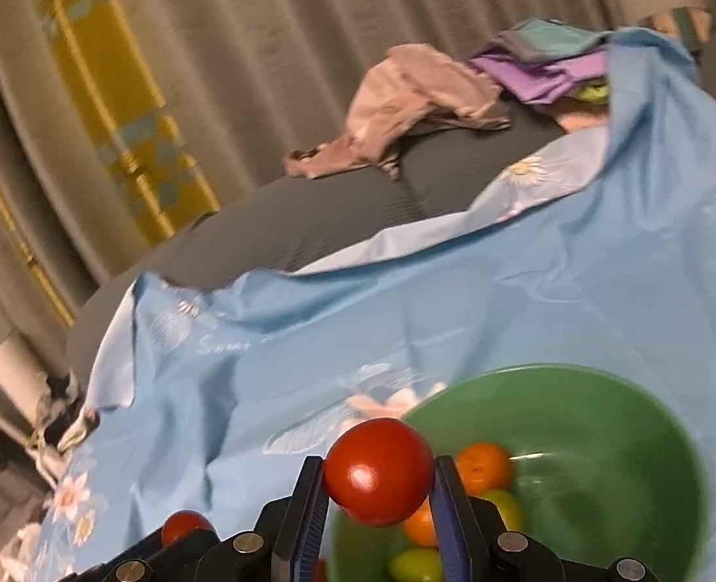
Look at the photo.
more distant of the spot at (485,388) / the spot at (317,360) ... The spot at (317,360).
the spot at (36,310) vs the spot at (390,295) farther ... The spot at (36,310).
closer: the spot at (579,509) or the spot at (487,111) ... The spot at (579,509).
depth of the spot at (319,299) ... 61.2 cm.
